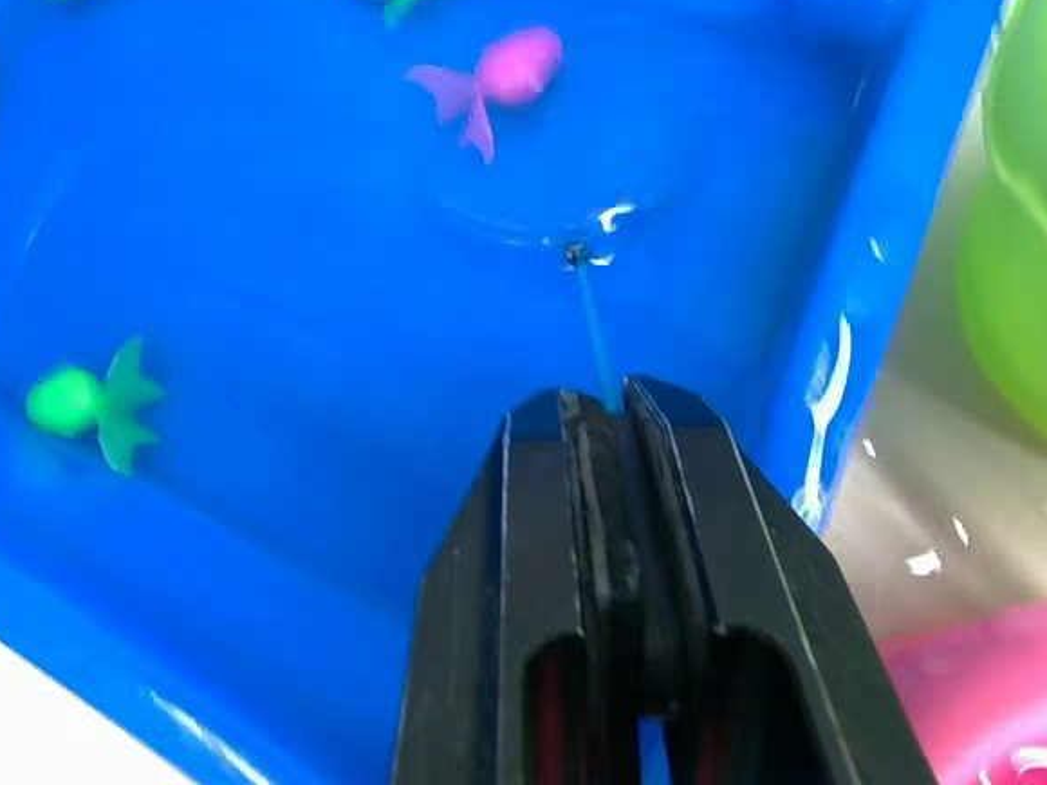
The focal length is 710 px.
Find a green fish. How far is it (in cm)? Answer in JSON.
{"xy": [91, 403], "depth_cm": 16.8}
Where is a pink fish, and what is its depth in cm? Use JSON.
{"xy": [504, 69], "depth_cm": 17.6}
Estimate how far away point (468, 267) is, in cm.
16.4
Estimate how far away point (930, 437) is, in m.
0.15
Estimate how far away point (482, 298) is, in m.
0.16
